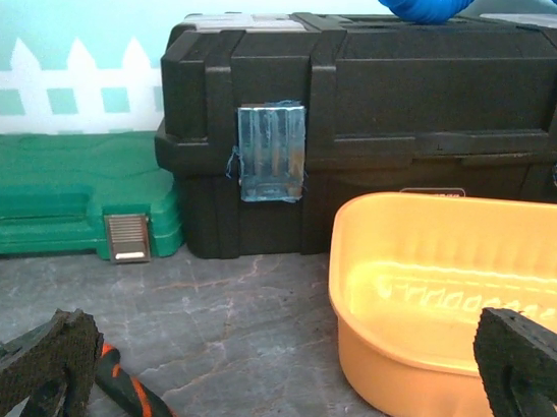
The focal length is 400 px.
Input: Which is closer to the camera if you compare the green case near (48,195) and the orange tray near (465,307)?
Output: The orange tray is nearer the lens.
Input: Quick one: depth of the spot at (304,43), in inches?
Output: Roughly 10.9 inches from the viewpoint.
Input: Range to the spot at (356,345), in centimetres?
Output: 21.0 centimetres.
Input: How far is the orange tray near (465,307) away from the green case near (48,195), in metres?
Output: Roughly 0.370 metres.
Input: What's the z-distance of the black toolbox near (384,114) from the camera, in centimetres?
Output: 28.9 centimetres from the camera.
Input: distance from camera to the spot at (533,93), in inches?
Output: I'd estimate 11.5 inches.
